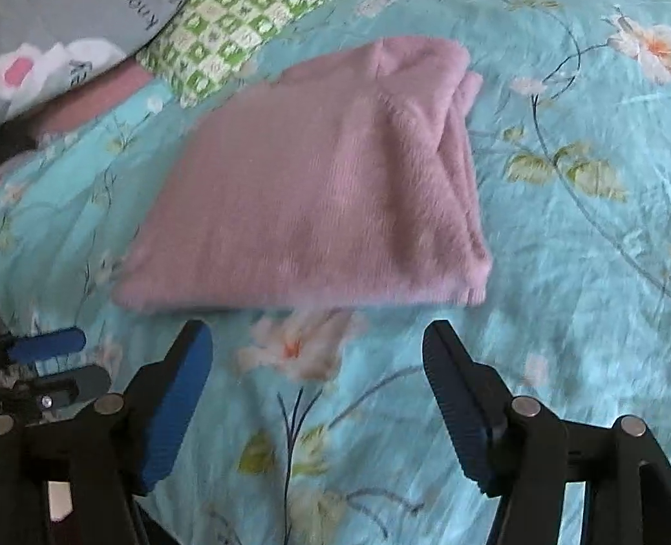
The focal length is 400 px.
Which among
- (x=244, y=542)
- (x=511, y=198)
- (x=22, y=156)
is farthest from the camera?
(x=22, y=156)

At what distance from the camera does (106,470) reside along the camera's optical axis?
56 millimetres

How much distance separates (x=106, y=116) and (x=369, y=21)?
43.4cm

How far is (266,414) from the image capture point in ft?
0.581

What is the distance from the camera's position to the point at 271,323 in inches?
8.25

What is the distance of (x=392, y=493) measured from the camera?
0.449 ft

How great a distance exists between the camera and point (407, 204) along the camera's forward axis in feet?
0.597

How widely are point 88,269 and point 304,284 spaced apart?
250 mm

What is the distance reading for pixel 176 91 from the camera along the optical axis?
57.1 cm

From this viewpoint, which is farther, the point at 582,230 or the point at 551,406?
the point at 582,230

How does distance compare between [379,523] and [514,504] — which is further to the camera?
[379,523]

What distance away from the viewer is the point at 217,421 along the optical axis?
188 millimetres

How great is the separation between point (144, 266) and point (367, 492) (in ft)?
0.628

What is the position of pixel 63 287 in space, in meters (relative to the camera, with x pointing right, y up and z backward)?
(-0.263, -0.022, -0.322)

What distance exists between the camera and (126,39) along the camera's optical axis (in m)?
0.477

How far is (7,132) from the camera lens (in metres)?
0.528

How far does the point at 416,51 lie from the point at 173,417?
0.319m

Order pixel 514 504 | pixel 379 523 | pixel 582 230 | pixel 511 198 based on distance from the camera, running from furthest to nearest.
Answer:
pixel 511 198 > pixel 582 230 > pixel 379 523 > pixel 514 504

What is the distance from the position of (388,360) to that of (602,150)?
0.650ft

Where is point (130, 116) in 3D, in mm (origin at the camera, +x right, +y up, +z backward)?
(-332, 247, -547)

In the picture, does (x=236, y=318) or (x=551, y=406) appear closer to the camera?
(x=551, y=406)

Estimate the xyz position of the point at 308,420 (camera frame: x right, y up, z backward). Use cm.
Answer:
(-1.1, -6.6, -16.8)

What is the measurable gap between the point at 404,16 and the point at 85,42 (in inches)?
18.03
